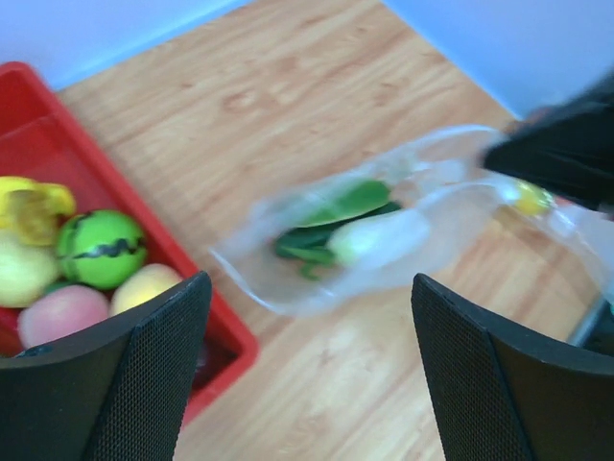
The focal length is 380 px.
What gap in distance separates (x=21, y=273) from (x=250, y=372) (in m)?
0.244

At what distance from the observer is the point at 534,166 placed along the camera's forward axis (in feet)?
0.780

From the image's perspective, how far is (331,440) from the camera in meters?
0.399

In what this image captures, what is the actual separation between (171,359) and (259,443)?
333 millimetres

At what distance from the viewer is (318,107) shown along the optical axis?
56.6 centimetres

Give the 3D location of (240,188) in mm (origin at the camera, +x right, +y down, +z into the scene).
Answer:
(-96, -59, 494)

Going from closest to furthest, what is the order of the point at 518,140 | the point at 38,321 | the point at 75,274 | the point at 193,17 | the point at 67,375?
1. the point at 67,375
2. the point at 518,140
3. the point at 38,321
4. the point at 75,274
5. the point at 193,17

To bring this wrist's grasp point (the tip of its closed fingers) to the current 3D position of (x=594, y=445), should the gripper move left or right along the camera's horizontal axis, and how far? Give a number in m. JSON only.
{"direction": "right", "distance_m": 0.044}

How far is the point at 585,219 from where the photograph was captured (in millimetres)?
537

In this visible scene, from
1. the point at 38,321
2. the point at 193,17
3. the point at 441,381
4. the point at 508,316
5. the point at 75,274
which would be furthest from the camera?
the point at 193,17

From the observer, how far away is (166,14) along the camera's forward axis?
22.09 inches

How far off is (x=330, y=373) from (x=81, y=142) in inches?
14.63

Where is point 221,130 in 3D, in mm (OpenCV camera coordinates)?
(-129, -144, 524)

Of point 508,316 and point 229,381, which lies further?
point 508,316

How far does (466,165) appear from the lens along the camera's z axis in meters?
0.271

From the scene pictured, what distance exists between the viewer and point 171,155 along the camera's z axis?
49.6 centimetres

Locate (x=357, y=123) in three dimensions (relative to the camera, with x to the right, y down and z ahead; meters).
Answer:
(0.066, -0.166, 0.567)

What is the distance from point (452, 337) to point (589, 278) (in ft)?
1.814

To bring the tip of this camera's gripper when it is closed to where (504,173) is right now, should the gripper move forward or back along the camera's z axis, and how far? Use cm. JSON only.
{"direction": "forward", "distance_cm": 10.6}

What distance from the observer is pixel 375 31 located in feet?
2.134

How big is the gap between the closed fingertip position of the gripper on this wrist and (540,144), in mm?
178

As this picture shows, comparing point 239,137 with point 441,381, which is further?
point 239,137

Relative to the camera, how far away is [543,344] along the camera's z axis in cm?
8.3

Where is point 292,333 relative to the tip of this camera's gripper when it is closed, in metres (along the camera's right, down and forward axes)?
(-0.024, 0.096, 0.285)

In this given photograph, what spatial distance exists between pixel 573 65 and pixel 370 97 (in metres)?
0.318

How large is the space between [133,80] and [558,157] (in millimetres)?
538
